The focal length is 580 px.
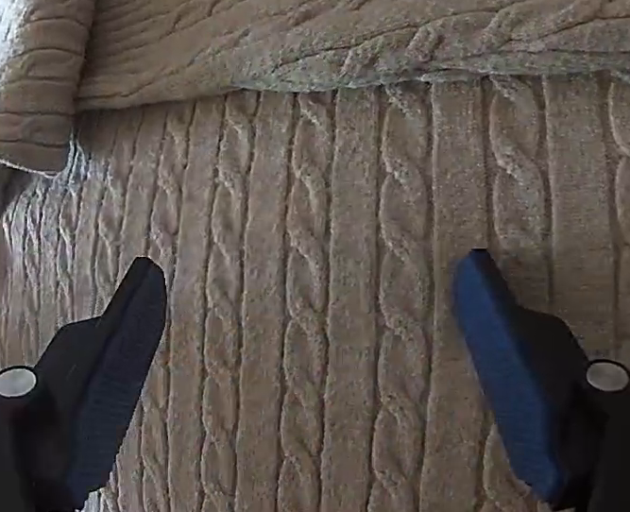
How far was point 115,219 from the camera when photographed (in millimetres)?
198

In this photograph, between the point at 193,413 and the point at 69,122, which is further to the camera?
the point at 69,122

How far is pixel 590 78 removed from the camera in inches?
4.56

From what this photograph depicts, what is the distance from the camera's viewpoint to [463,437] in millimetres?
125

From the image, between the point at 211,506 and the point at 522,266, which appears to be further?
the point at 211,506

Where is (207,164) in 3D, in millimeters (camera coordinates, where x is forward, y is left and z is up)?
(178, 34, 28)

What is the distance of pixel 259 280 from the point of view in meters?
0.16

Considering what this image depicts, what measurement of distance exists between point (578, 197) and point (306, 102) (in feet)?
0.27

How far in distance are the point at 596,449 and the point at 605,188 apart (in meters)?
0.06

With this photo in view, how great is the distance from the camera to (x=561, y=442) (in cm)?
7.5

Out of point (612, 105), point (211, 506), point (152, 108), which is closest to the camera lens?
point (612, 105)

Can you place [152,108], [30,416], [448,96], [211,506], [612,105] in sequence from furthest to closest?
[152,108]
[211,506]
[448,96]
[612,105]
[30,416]

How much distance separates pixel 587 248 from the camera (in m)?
0.11

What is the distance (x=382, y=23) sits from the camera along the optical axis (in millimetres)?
138

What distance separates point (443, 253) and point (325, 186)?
1.50 inches

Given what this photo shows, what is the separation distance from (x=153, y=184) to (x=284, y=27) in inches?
2.76

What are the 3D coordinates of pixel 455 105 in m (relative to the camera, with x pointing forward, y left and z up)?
(0.135, -0.034, 0.036)

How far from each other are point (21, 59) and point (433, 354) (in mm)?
199

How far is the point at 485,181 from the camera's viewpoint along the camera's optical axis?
12.9cm

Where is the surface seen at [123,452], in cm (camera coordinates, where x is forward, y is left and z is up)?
(18.6, 6.4, -7.0)

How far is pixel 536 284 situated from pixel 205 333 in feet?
0.31

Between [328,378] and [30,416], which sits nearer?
[30,416]

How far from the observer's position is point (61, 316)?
213 mm
